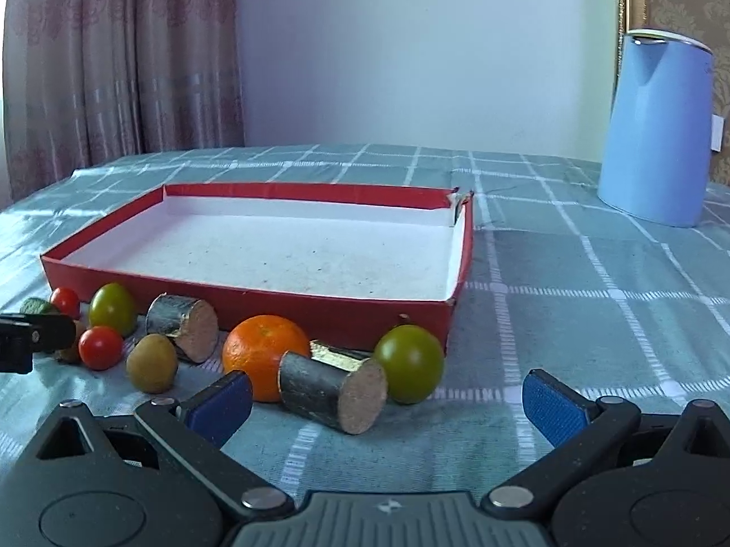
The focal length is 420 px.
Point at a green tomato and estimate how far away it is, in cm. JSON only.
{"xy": [410, 363], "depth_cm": 17.9}
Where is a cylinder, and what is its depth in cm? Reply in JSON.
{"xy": [334, 391], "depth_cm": 15.6}
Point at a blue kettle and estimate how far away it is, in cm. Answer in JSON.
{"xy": [655, 129], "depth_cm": 39.4}
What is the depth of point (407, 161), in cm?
61.6
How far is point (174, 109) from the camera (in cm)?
111.1
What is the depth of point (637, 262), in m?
0.326
